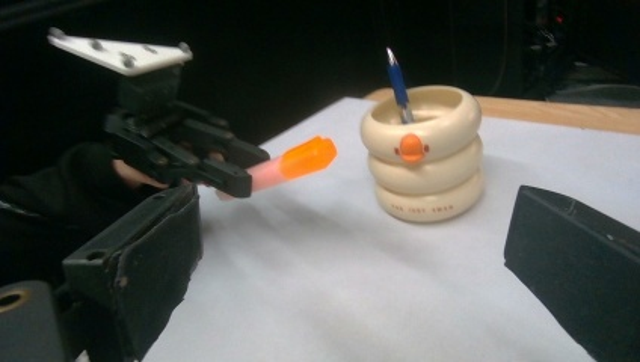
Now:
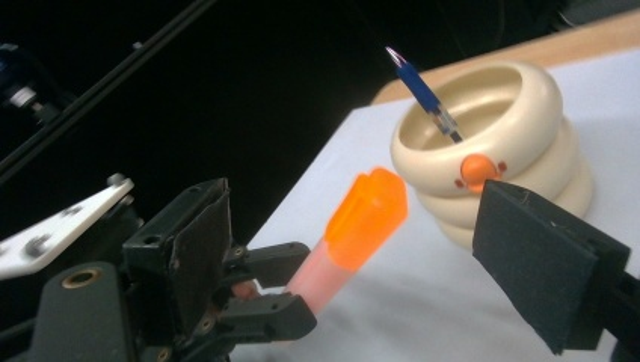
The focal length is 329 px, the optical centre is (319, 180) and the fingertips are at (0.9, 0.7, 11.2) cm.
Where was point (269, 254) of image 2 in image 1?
[246, 147]
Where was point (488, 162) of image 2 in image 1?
[419, 142]
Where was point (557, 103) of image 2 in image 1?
[476, 124]
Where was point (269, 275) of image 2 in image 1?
[239, 158]
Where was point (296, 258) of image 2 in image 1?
[259, 158]
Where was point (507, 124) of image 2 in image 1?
[440, 124]
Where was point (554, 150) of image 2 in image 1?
[463, 154]
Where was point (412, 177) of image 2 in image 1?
[369, 139]
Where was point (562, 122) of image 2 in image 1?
[476, 138]
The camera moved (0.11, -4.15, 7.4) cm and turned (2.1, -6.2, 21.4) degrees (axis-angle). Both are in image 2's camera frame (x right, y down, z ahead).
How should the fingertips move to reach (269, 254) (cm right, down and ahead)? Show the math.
Same point in image 1: (246, 147)
Lens distortion: small
Without the rotation = (246, 147) rotated by (-2.1, 6.2, -21.4) degrees = (277, 181)
Shift in y = 181 − 254 = -73 px
Pixels from centre = 181 − 180 = 1 px
Depth = (focal length × move down − pixels from centre × move ahead) / shift = (329 × (-4.15) − 1 × 7.4) / (-73) = (-1365.35 − 7.4) / (-73) = -1372.75 / (-73) = 18.8 cm
Right of the camera = (x − centre x) × depth / focal length = (269 − 319) × 18.8 / 329 = -2.9 cm
Down from the camera = (y − centre y) × depth / focal length = (254 − 180) × 18.8 / 329 = 4.2 cm
Offset = (right, down, depth) − fingertips = (-2.9, 4.2, 18.8) − (0.9, 0.7, 11.2) = (-3.8, 3.5, 7.6) cm
Between the fingers? no
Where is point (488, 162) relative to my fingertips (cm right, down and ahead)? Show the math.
Same point in image 1: (419, 142)
Lens distortion: small
Without the rotation = (419, 142) rotated by (-2.1, 6.2, -21.4) degrees = (438, 111)
Shift in y = 111 − 162 = -51 px
Pixels from centre = 111 − 180 = -69 px
Depth = (focal length × move down − pixels from centre × move ahead) / shift = (329 × (-4.15) − (-69) × 7.4) / (-51) = (-1365.35 − (-510.6)) / (-51) = -854.75 / (-51) = 16.8 cm
Right of the camera = (x − centre x) × depth / focal length = (488 − 319) × 16.8 / 329 = 8.6 cm
Down from the camera = (y − centre y) × depth / focal length = (162 − 180) × 16.8 / 329 = -0.9 cm
Offset = (right, down, depth) − fingertips = (8.6, -0.9, 16.8) − (0.9, 0.7, 11.2) = (7.7, -1.6, 5.6) cm
Between the fingers? no
